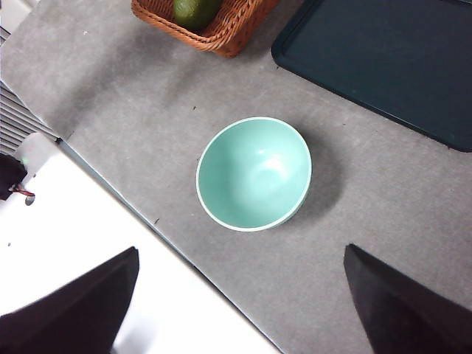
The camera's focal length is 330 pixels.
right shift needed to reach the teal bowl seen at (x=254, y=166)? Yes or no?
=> Yes.
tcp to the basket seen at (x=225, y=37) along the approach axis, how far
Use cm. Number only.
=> 32.8
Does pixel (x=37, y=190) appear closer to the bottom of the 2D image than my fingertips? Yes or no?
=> No.
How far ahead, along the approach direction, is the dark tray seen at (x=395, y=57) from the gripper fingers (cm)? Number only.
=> 29.4
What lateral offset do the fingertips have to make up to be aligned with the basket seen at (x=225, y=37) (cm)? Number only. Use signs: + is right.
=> -2.0
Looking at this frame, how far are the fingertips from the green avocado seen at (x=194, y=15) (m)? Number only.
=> 0.421
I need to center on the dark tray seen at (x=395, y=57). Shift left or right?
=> right
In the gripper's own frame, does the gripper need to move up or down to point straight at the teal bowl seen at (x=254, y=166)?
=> down
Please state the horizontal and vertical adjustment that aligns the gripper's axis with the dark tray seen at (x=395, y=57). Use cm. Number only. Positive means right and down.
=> [17.3, -6.1]
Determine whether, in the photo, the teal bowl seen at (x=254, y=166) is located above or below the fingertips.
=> Above.
